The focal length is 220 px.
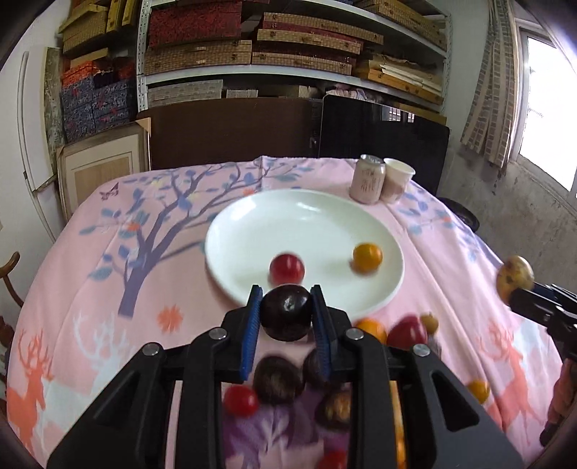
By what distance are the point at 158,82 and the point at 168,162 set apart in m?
0.435

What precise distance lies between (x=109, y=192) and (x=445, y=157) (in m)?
1.815

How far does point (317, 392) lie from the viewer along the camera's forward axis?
0.535 ft

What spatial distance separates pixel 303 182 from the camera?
48.1 centimetres

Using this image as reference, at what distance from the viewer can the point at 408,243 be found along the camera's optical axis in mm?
341

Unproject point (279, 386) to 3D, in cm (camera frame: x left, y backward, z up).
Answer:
(0.5, -15.1, -12.0)

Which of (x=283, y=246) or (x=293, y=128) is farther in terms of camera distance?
(x=293, y=128)

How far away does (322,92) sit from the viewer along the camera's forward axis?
108.0cm

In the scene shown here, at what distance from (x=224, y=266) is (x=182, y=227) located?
4.96 inches

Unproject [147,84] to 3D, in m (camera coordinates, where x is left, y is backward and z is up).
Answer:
(0.689, -0.750, 0.765)

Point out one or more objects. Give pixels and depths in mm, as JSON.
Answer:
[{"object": "dark purple fruit", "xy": [287, 316], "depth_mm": 106}, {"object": "white plate", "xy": [252, 231], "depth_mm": 322}, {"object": "red fruit", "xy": [287, 268], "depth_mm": 231}, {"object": "orange fruit", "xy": [367, 257], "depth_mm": 258}]

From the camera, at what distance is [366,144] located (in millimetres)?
1076

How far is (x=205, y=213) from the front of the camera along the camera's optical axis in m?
0.356

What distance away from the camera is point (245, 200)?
1.124ft

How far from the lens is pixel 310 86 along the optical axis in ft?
3.405

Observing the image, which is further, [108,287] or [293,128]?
[293,128]

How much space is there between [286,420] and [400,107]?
57.67 inches

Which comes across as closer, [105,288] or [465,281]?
[105,288]
